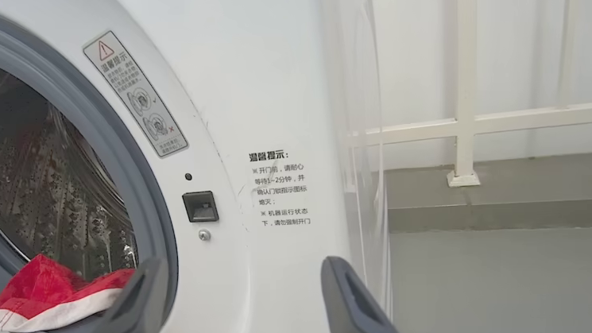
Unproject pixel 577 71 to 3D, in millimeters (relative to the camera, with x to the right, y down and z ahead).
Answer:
(585, -197, 921)

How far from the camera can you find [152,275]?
85 mm

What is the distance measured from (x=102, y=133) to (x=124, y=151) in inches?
0.69

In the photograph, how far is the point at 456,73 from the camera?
94.4 cm

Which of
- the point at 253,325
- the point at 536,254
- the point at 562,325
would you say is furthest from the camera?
the point at 536,254

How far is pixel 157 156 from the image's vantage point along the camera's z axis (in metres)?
0.238

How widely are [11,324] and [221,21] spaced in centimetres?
37.4

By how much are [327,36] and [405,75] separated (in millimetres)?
832

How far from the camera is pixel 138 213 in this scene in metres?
0.253

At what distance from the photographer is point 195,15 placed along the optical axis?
0.186 meters

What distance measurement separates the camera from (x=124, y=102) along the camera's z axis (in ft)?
0.749

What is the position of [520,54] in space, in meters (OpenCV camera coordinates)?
(0.472, -0.234, 0.924)

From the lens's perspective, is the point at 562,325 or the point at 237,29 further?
the point at 562,325

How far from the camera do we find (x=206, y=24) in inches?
7.33

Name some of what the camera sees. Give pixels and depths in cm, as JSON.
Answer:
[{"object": "white railing", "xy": [466, 79], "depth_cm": 91.3}]

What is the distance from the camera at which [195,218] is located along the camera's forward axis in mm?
248

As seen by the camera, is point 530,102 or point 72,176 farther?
point 530,102

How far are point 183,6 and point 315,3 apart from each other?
0.202ft
